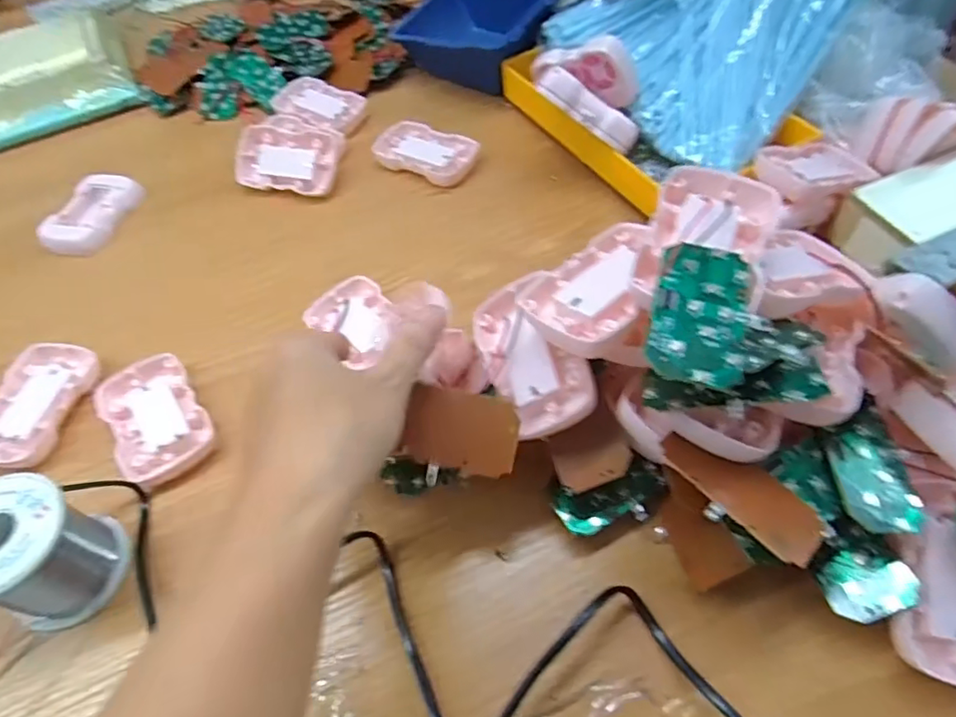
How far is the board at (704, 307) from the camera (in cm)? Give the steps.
Edges: (699, 245), (699, 383)
Physical size: about 5.7 cm
Size in the image = 383 - 245 = 138 px
Focal length: about 570 px
Depth = focal length * physical size / size in the image = 570 * 5.7 / 138 = 23.5 cm
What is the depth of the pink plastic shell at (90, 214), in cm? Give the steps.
Edges: (127, 176), (54, 253)
Physical size: about 9.0 cm
Size in the image = sqrt((127 - 54)^2 + (253 - 176)^2) = 106 px
Depth = focal length * physical size / size in the image = 570 * 9.0 / 106 = 48.4 cm
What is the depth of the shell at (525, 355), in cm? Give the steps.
Edges: (503, 287), (567, 429)
Physical size: about 8.4 cm
Size in the image = sqrt((567 - 503)^2 + (429 - 287)^2) = 156 px
Depth = focal length * physical size / size in the image = 570 * 8.4 / 156 = 30.7 cm
